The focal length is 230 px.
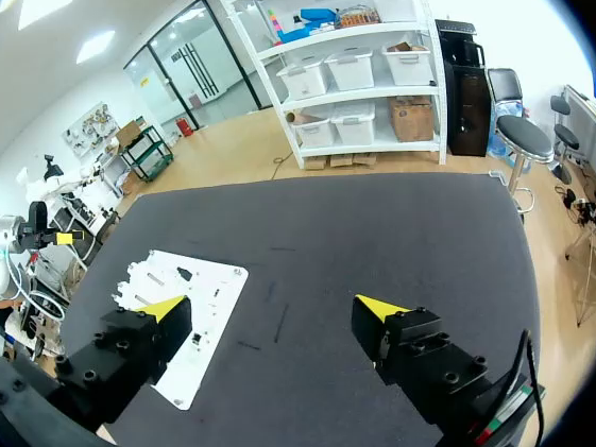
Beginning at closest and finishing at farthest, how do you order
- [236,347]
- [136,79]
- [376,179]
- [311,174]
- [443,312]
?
1. [443,312]
2. [236,347]
3. [376,179]
4. [311,174]
5. [136,79]

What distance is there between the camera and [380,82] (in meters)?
1.116

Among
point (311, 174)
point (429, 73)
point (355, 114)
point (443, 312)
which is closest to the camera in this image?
point (443, 312)

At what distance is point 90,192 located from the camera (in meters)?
2.341

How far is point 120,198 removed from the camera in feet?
9.333

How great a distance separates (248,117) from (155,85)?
74.19 inches

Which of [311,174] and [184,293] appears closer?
[184,293]

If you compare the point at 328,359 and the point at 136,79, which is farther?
the point at 136,79

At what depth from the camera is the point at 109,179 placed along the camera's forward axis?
2.634m

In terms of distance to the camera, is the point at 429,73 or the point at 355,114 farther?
the point at 355,114

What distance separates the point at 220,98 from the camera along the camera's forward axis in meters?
2.903

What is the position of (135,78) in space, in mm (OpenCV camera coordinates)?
(-2798, -2593, 2541)

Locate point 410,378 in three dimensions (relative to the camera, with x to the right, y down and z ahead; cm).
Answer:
(3.8, 5.1, 5.4)

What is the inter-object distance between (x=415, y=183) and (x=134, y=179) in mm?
3805

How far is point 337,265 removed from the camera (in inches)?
12.54

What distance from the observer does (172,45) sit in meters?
2.167

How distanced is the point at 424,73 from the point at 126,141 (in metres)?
3.357

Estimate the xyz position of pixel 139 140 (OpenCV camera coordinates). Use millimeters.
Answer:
(-2233, -1194, 2465)

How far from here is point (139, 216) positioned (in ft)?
2.140

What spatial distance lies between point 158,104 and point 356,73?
3.631 metres

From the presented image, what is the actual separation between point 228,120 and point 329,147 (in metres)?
2.335

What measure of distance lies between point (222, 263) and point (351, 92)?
1203 mm

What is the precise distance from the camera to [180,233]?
1.631 feet
